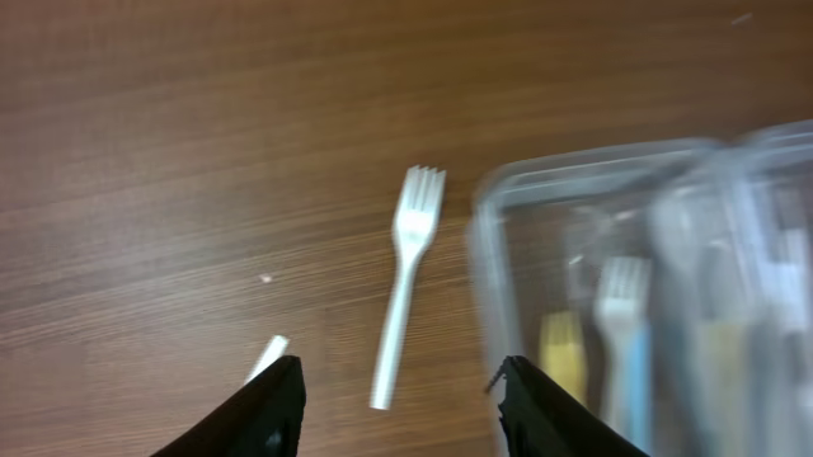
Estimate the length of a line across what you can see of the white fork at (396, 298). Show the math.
Physical size ≈ 16.7 cm
Opposite edges: (371, 400), (429, 169)
Size in the image = sqrt((429 - 371)^2 + (400 - 169)^2) = 238 px
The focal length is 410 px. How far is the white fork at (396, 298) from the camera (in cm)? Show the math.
Distance = focal length * physical size / size in the image = 410 * 16.7 / 238 = 28.8 cm
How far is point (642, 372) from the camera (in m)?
0.289
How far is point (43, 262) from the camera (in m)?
0.284
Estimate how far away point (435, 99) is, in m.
0.306
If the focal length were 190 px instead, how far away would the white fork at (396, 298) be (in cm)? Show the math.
Distance = focal length * physical size / size in the image = 190 * 16.7 / 238 = 13.3 cm
